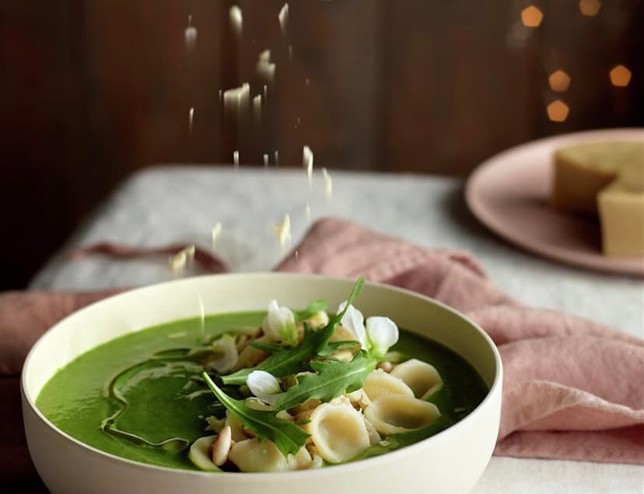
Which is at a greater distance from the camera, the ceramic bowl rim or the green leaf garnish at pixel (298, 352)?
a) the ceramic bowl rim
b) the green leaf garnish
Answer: b
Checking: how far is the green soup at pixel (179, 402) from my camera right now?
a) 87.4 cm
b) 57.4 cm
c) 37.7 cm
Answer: b
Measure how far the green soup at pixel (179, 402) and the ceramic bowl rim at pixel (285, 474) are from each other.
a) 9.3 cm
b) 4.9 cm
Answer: a
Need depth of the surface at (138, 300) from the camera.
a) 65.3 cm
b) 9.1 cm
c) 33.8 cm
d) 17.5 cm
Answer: a
